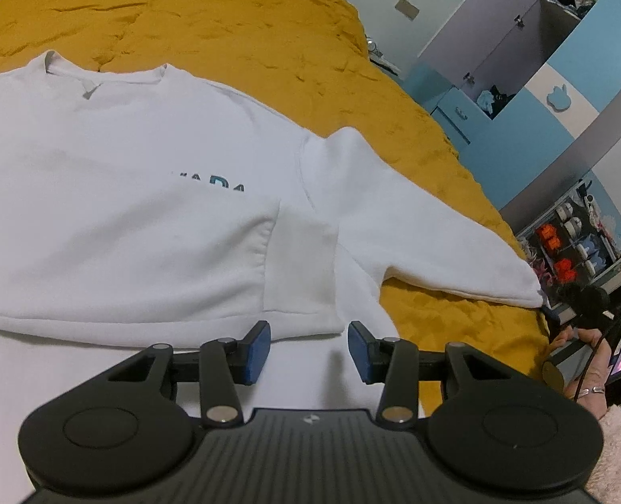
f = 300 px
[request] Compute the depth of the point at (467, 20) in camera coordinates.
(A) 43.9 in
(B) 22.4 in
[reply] (A)
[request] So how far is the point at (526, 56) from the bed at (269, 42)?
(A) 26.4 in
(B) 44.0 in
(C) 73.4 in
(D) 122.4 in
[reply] (C)
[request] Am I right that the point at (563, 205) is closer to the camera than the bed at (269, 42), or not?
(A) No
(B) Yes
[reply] (A)
